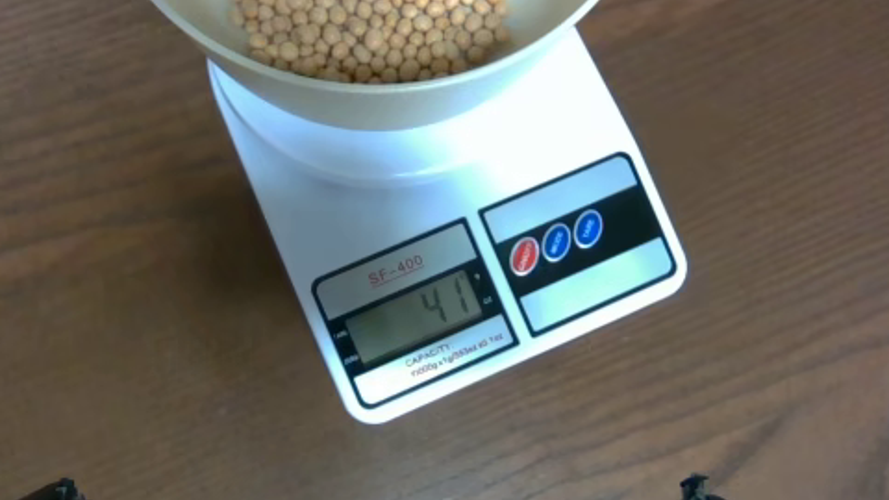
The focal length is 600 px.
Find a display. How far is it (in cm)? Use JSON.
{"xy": [434, 308], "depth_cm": 24.1}
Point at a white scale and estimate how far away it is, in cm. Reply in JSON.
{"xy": [476, 234], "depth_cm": 24.4}
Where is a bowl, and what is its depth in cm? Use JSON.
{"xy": [413, 102], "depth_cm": 17.3}
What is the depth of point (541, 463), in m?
0.251
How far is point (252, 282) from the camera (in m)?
0.259
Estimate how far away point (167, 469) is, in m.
0.247
